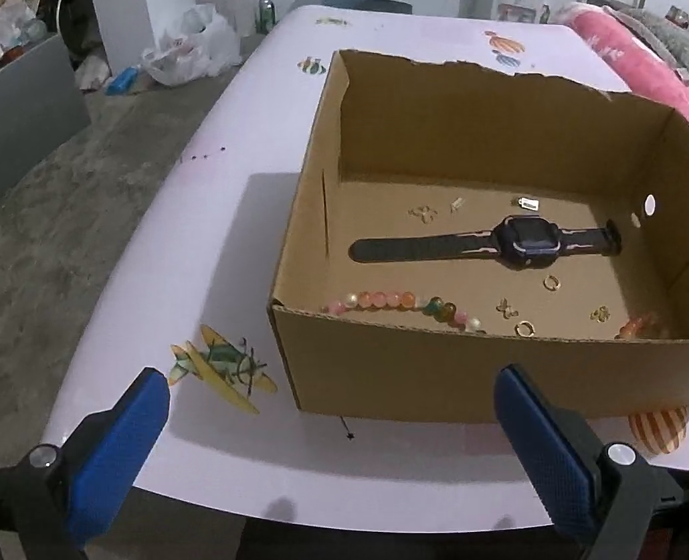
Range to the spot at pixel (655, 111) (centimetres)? 22.2cm or so.
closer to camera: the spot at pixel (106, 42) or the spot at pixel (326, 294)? Closer: the spot at pixel (326, 294)
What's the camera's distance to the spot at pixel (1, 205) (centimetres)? Roughly 96.9cm from the viewpoint.
